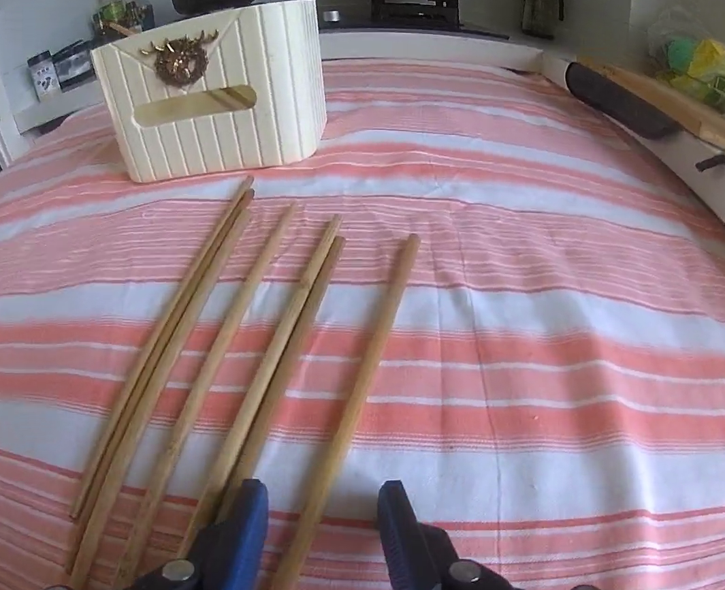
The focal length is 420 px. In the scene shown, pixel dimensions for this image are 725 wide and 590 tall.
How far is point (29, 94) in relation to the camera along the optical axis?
0.636m

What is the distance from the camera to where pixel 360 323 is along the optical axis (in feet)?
0.575

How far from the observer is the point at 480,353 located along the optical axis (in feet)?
0.534

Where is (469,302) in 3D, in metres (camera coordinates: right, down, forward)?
(0.048, 0.002, 0.185)

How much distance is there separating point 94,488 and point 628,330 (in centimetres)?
23.7

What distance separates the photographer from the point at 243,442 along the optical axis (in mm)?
132

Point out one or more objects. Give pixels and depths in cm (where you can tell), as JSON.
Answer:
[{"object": "white ribbed holder", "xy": [220, 107], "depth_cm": 26.4}, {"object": "cutting board", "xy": [663, 99]}, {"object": "pink-and-white striped cloth", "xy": [567, 400], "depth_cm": 14.4}]

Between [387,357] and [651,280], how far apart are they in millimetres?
169

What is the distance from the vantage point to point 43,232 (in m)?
0.262

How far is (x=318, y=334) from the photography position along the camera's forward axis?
0.560ft

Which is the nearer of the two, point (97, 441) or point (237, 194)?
point (97, 441)

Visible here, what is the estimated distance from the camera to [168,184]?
0.950 feet

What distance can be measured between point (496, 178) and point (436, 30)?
58.6cm

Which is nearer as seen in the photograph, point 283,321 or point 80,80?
point 283,321

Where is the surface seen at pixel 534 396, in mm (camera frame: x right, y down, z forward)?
(66, 36, 146)

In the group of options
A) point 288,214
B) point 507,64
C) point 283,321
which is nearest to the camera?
point 283,321

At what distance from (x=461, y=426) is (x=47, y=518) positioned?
0.516 feet

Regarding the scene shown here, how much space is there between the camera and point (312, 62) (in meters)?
0.286
